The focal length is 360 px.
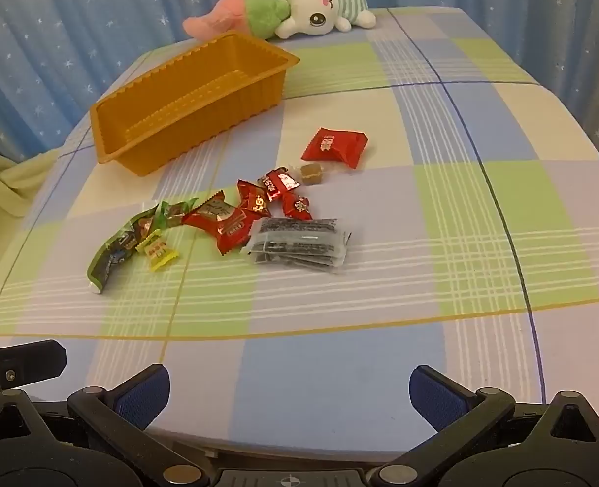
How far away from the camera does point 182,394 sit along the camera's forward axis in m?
0.26

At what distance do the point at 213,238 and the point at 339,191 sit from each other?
13.0 cm

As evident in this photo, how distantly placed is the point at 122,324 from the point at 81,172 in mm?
325

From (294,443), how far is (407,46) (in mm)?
606

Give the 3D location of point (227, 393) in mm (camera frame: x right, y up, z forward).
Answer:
(-53, -109, 251)

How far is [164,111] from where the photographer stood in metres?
0.55

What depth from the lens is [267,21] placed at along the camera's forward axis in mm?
599

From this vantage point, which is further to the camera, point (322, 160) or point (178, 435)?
point (322, 160)

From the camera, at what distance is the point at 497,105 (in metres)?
0.41

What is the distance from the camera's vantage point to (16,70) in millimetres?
870

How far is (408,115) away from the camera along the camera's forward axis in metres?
0.42

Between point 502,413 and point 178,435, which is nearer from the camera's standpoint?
point 502,413

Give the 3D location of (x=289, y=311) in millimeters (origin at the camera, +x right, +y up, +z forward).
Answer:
(-8, -53, 285)

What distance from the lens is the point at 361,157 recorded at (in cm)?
38.4

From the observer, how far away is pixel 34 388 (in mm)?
277

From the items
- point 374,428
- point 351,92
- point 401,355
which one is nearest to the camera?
point 374,428

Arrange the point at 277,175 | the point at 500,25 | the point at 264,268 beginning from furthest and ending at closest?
the point at 500,25, the point at 277,175, the point at 264,268

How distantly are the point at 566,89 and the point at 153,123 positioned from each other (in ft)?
3.44

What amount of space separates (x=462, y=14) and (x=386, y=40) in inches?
10.28

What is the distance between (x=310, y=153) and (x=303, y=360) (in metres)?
0.23

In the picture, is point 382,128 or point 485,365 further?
point 382,128

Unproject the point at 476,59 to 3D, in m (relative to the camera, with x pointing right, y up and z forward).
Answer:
(0.283, 0.301, 0.493)

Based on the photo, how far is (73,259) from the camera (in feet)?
1.25
